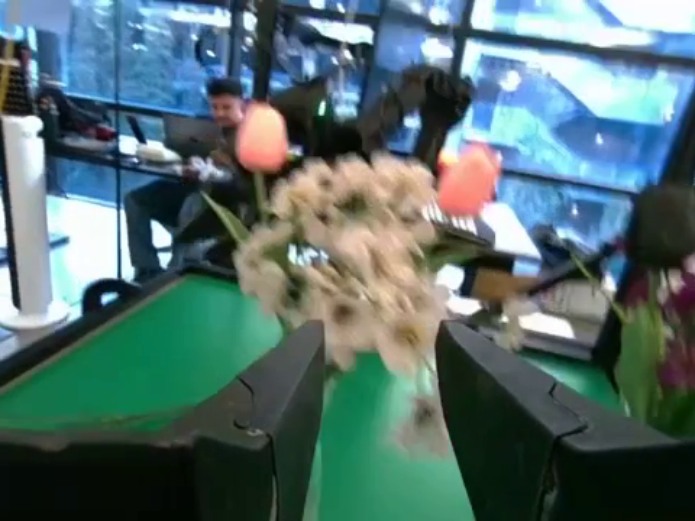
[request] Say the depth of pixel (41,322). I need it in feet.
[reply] Roughly 7.3 feet
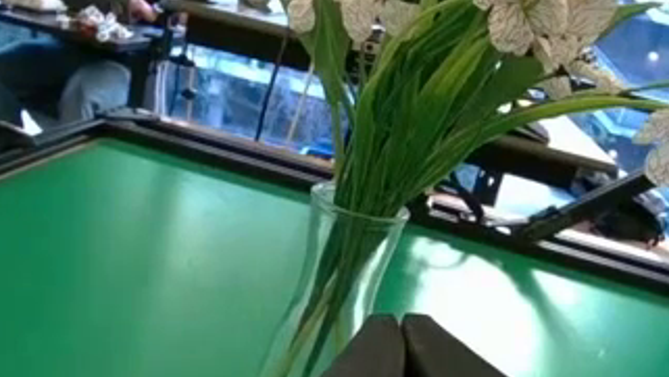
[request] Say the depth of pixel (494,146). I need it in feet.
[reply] Roughly 3.6 feet
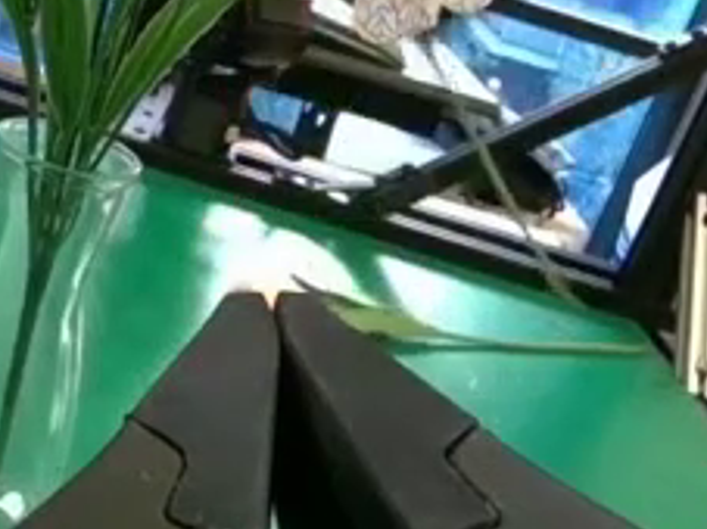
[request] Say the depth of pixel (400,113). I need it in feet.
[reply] Roughly 3.8 feet
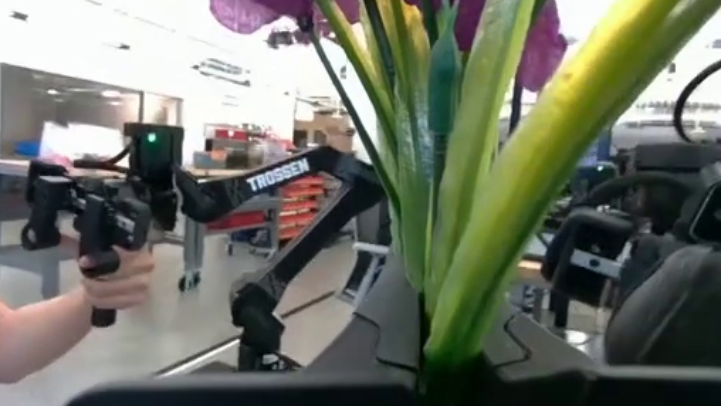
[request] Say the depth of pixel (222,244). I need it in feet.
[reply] Roughly 16.7 feet
